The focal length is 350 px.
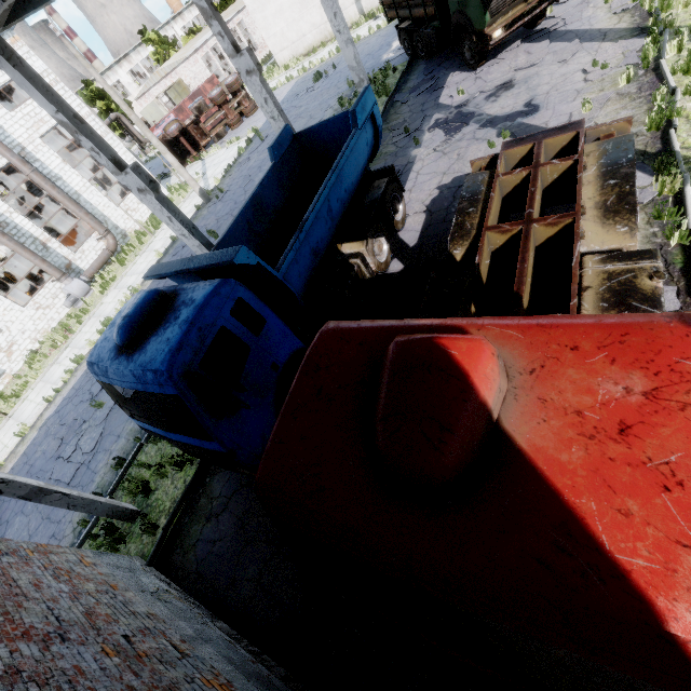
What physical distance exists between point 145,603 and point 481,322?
22.4 feet

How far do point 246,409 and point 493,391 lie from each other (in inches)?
164

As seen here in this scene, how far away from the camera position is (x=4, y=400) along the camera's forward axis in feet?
60.7

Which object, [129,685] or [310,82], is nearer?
[129,685]

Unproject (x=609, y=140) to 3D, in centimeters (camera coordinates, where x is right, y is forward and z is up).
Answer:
(459, 601, 356)

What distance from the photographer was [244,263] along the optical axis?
5352 mm

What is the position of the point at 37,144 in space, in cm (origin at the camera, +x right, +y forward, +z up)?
(-1860, 2084, 1215)

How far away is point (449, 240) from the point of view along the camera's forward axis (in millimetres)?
6582

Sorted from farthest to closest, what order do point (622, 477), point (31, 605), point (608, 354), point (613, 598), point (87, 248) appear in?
point (87, 248), point (31, 605), point (608, 354), point (622, 477), point (613, 598)

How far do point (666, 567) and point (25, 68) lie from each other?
1139 cm

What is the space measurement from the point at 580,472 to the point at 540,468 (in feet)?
0.57

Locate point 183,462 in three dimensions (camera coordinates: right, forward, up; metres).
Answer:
(-4.11, 8.74, -2.96)

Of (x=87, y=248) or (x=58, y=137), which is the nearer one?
(x=87, y=248)

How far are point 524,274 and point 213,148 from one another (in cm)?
2966

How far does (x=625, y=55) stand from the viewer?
9422 millimetres

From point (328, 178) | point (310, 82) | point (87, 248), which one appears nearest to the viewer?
point (328, 178)

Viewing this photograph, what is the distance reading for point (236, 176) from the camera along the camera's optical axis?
68.5 ft

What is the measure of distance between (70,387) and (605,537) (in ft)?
62.4

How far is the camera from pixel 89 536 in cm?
904

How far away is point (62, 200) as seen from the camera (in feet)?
68.7

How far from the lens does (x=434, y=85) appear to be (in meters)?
14.4

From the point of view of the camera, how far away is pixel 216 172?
23859 mm
